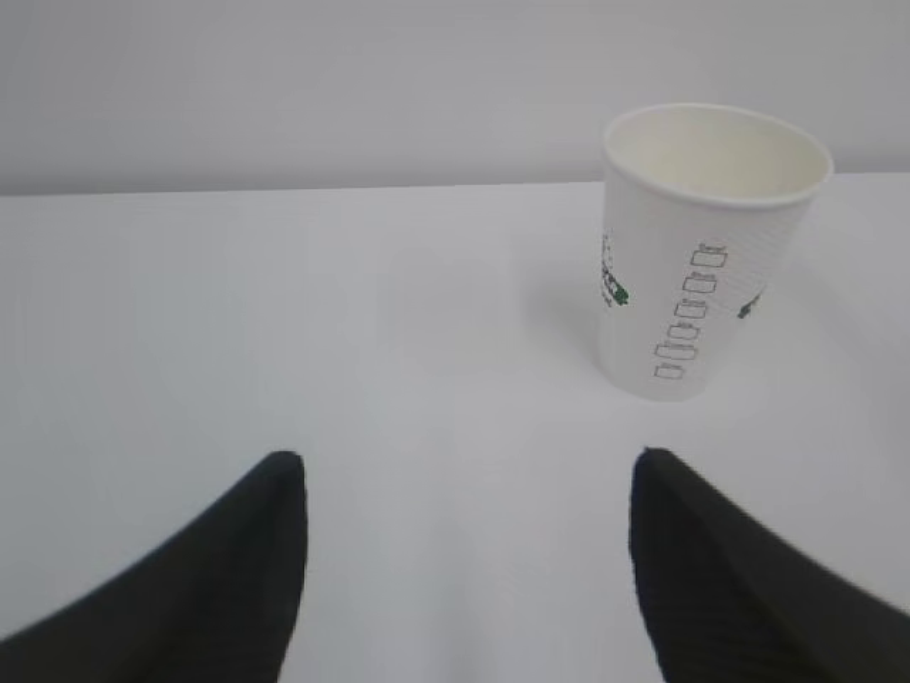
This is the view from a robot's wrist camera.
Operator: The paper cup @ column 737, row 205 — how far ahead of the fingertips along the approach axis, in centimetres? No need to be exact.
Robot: 14
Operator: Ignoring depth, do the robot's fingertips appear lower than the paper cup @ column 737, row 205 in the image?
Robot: yes
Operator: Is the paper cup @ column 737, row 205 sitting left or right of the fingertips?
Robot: right
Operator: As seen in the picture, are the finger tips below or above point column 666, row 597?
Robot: above
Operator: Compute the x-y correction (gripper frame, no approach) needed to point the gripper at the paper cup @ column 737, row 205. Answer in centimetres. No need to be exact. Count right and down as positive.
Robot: [10, -2]
